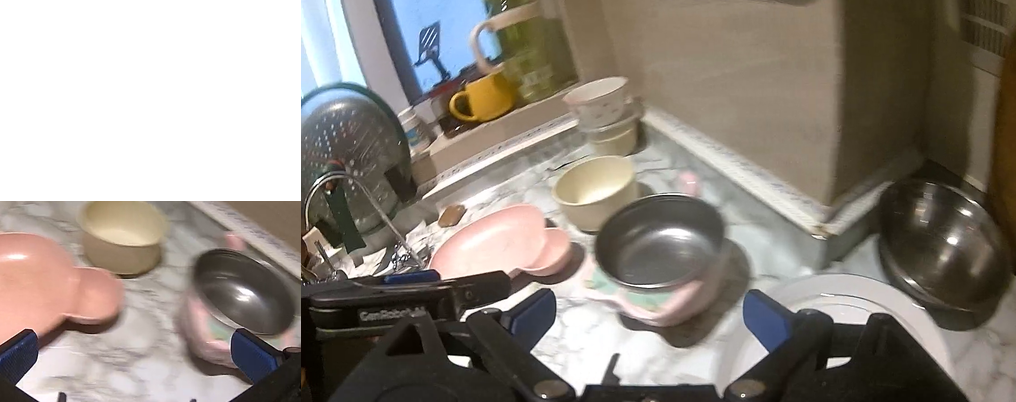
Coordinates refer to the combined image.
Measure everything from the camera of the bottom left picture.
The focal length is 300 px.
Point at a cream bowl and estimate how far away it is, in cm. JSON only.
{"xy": [122, 233], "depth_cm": 44.0}
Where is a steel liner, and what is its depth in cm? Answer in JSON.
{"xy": [242, 302], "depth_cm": 33.8}
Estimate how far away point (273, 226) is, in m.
0.398
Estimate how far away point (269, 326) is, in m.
0.302
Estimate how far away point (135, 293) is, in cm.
36.4
